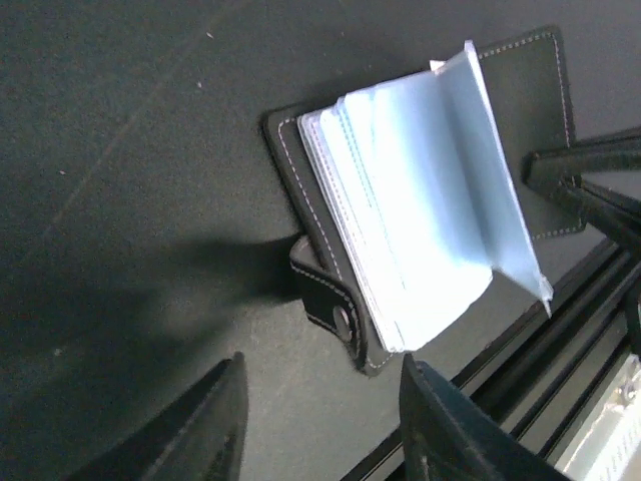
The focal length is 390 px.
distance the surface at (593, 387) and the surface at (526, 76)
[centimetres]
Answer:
22.1 centimetres.
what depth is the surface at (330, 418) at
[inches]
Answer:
5.7 inches.
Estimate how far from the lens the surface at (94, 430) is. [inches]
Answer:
4.0 inches.
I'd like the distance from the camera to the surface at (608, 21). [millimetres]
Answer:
295 millimetres.
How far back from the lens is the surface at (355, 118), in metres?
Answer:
0.132 metres.
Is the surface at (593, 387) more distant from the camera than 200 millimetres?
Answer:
Yes.
